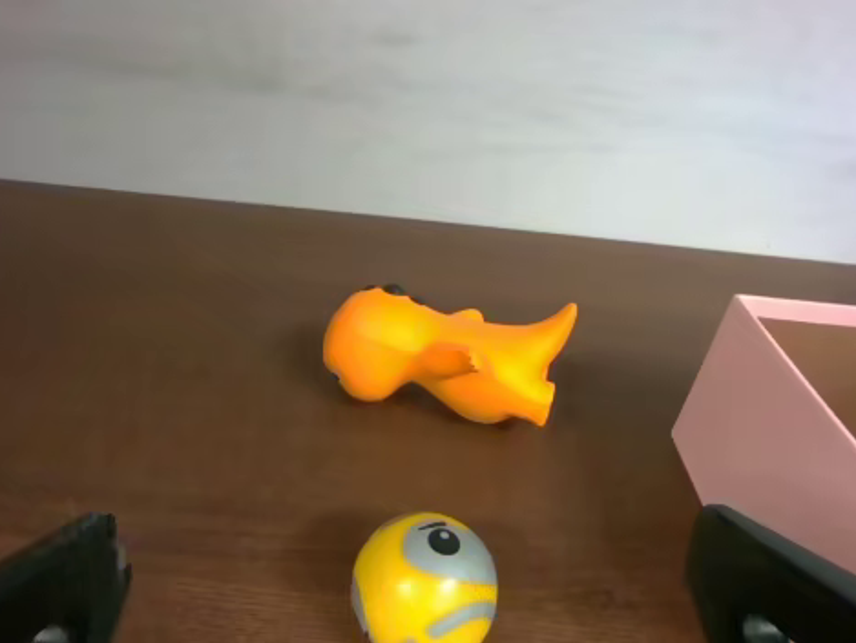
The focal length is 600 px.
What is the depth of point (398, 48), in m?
0.535
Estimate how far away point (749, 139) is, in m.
0.565
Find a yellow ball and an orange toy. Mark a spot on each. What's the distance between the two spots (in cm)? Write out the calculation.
Yellow ball: pixel (424, 569), depth ≈ 22.0 cm
Orange toy: pixel (477, 362), depth ≈ 32.1 cm
Difference in the image plane ≈ 7.7 cm
Depth difference = 32.1 − 22.0 = 10.1 cm
Total distance = √(difference in the image plane² + depth difference²) = √(7.7² + 10.1²) = 12.7 cm
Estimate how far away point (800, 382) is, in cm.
25.5
